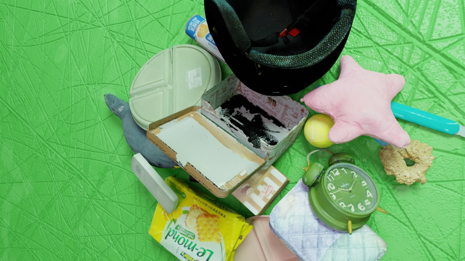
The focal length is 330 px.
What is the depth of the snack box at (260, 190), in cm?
67.5
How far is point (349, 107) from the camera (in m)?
0.541
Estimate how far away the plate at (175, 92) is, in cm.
73.7
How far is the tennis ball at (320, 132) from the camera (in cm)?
63.1
